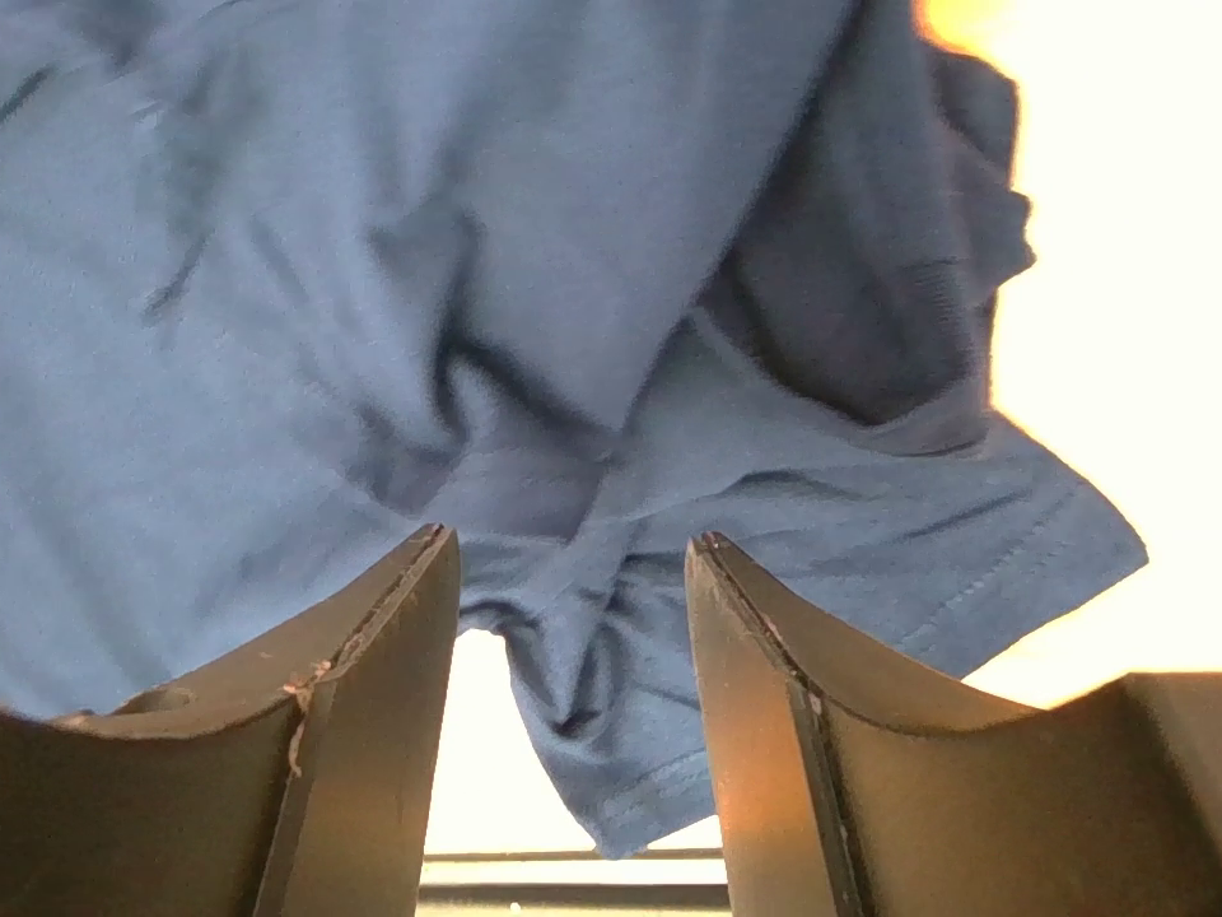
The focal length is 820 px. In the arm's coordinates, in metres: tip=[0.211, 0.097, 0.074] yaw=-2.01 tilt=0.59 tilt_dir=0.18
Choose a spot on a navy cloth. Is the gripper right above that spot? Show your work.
Navy cloth: pixel (267, 278)
Where the gripper would land: (663, 429)
Gap right in the picture ≈ -0.114 m
Gap up in the picture ≈ 0.031 m
Picture right, in the arm's axes = (cos(yaw), sin(yaw)) = (cos(-2.01), sin(-2.01)) = (-0.425, -0.905)
Picture up, in the arm's axes = (-sin(yaw), cos(yaw)) = (0.905, -0.425)
Move = gap right × picture right + gap up × picture up = -0.114 × (-0.425, -0.905) + 0.031 × (0.905, -0.425) = (0.077, 0.090) m
Goal = tip + move = (0.211, 0.097) + (0.077, 0.090) = (0.288, 0.187) m
Distance to move = √(0.077² + 0.090²) = 0.118 m
Lined up (within 0.02 m)? 0.118 ≥ 0.02, so no
